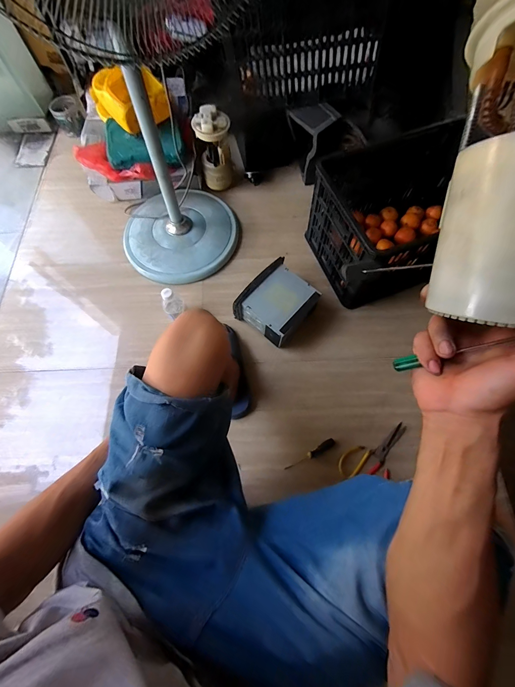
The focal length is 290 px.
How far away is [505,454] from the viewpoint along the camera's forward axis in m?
0.833

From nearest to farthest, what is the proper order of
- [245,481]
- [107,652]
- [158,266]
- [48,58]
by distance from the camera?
[107,652]
[245,481]
[158,266]
[48,58]

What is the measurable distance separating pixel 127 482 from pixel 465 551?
1.201 feet

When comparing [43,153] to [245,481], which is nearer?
[245,481]

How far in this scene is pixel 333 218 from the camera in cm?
81.3

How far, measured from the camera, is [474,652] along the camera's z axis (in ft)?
0.801

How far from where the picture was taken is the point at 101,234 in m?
1.065

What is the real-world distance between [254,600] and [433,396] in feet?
1.075

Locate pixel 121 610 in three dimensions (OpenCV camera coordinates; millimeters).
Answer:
(-154, 304, 334)

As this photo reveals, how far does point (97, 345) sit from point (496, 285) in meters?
0.954

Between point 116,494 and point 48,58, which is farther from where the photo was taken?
point 48,58

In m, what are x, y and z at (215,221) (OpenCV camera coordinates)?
(-0.146, -0.423, 1.014)

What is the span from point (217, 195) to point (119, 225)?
377mm

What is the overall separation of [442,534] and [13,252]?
1365 mm

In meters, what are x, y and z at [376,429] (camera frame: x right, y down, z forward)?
(0.324, 0.234, 0.797)

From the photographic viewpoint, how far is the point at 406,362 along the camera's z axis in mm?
304

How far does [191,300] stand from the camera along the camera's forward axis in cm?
93.8

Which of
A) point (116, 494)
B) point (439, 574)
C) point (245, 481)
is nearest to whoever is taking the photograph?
point (439, 574)

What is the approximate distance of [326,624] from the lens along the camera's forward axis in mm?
335

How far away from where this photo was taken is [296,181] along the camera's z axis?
3.647ft

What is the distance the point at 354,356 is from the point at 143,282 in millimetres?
717

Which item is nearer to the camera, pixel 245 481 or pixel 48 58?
pixel 245 481

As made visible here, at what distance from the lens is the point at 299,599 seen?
35.5 centimetres
